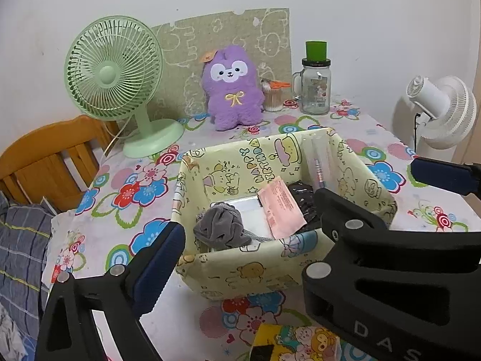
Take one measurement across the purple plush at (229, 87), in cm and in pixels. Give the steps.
True size ≈ 12.5 cm
Edges: (206, 93), (256, 81)
Apparent size = sqrt((256 - 206)^2 + (93 - 81)^2) = 51 px
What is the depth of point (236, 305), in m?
0.195
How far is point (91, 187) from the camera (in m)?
0.367
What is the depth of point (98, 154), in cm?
57.6
